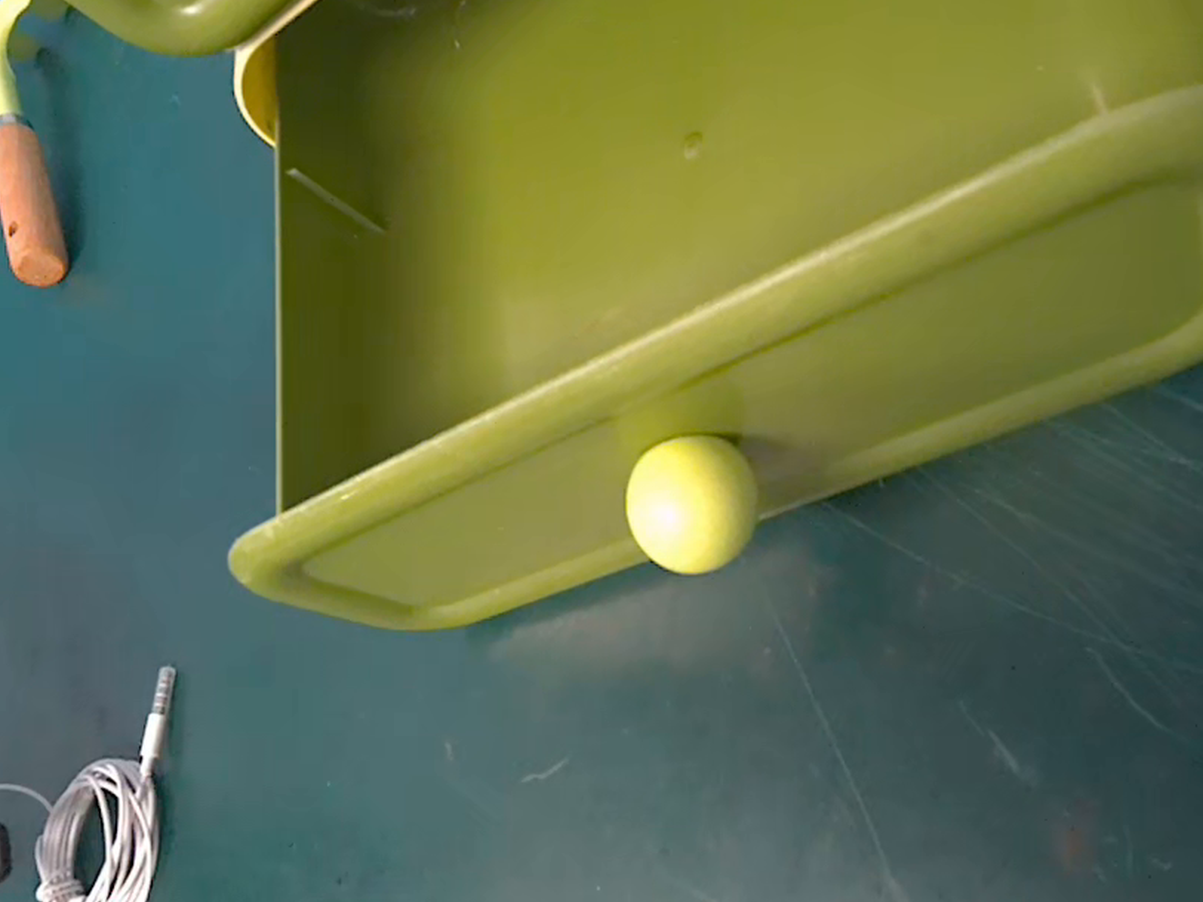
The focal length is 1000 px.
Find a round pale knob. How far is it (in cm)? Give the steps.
Location: (694, 485)
Endpoints: (625, 505), (757, 505)
Span in the image = 757 - 625 = 132 px
True span: about 2.3 cm
Distance from the camera = focal length * true span / span in the image = 1000 * 2.3 / 132 = 17.4 cm
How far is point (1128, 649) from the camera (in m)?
0.171
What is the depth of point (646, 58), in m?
0.253
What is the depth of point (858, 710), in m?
0.195
